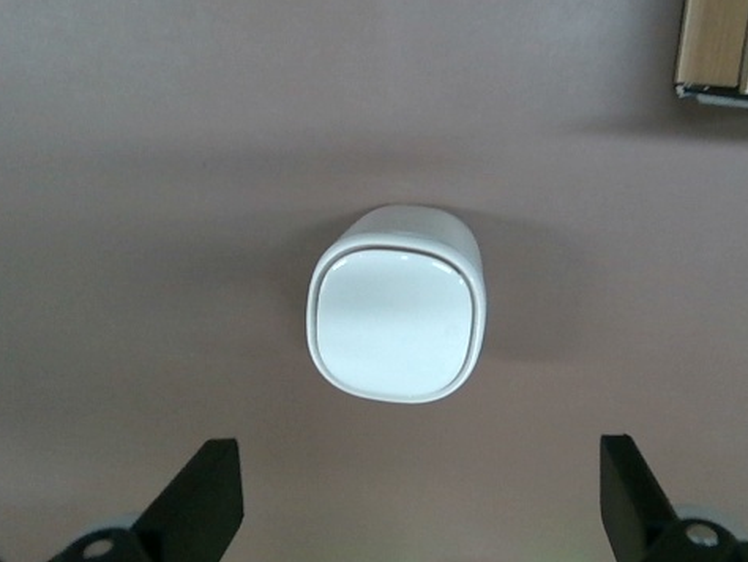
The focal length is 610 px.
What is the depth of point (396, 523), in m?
0.659
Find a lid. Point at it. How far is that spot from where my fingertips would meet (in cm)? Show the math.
Where the fingertips would meet: at (426, 431), depth ≈ 15.5 cm
Lid: at (396, 311), depth ≈ 45.1 cm
Forward = object depth - fingertip depth = 45.1 - 15.5 = 29.6 cm
Right of the fingertips ≈ -4.0 cm
Down from the fingertips ≈ 1.3 cm
Total distance = √(forward² + right² + down²) = √(29.6² + (-4.0)² + 1.3²) = 29.9 cm
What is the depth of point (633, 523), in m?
0.110
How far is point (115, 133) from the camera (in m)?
0.567
